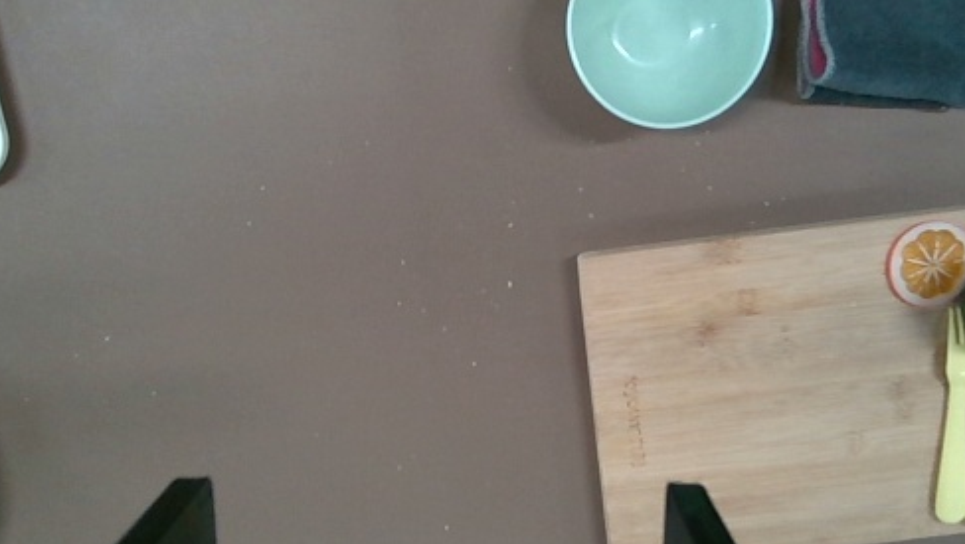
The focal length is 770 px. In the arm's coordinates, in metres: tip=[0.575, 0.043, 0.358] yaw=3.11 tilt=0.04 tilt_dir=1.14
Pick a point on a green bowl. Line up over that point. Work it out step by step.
Green bowl: pixel (671, 10)
Going straight down, the gripper lands at: (484, 229)
Error right in the image ≈ 0.119 m
Error up in the image ≈ 0.140 m
Image right, in the arm's axes = (cos(yaw), sin(yaw)) = (cos(3.11), sin(3.11)) = (-1.000, 0.032)
Image up, in the arm's axes = (-sin(yaw), cos(yaw)) = (-0.032, -1.000)
Move = error right × image right + error up × image up = 0.119 × (-1.000, 0.032) + 0.140 × (-0.032, -1.000) = (-0.123, -0.136) m
Goal = tip + move = (0.575, 0.043) + (-0.123, -0.136) = (0.452, -0.093) m
Length of the move = √((-0.123)² + (-0.136)²) = 0.183 m
Lined up before moving (within 0.02 m)? 0.183 ≥ 0.02, so no
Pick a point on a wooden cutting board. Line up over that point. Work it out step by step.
Wooden cutting board: pixel (762, 372)
Going straight down, the gripper lands at: (484, 229)
Error right in the image ≈ 0.188 m
Error up in the image ≈ -0.098 m
Image right, in the arm's axes = (cos(yaw), sin(yaw)) = (cos(3.11), sin(3.11)) = (-1.000, 0.032)
Image up, in the arm's axes = (-sin(yaw), cos(yaw)) = (-0.032, -1.000)
Move = error right × image right + error up × image up = 0.188 × (-1.000, 0.032) + (-0.098) × (-0.032, -1.000) = (-0.185, 0.104) m
Goal = tip + move = (0.575, 0.043) + (-0.185, 0.104) = (0.390, 0.147) m
Length of the move = √((-0.185)² + 0.104²) = 0.212 m
Lined up before moving (within 0.02 m)? 0.212 ≥ 0.02, so no
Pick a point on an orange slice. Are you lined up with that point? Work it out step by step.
Orange slice: pixel (934, 254)
Going straight down, the gripper lands at: (484, 229)
Error right in the image ≈ 0.296 m
Error up in the image ≈ -0.016 m
Image right, in the arm's axes = (cos(yaw), sin(yaw)) = (cos(3.11), sin(3.11)) = (-1.000, 0.032)
Image up, in the arm's axes = (-sin(yaw), cos(yaw)) = (-0.032, -1.000)
Move = error right × image right + error up × image up = 0.296 × (-1.000, 0.032) + (-0.016) × (-0.032, -1.000) = (-0.295, 0.025) m
Goal = tip + move = (0.575, 0.043) + (-0.295, 0.025) = (0.280, 0.068) m
Length of the move = √((-0.295)² + 0.025²) = 0.296 m
Lined up (within 0.02 m)? 0.296 ≥ 0.02, so no
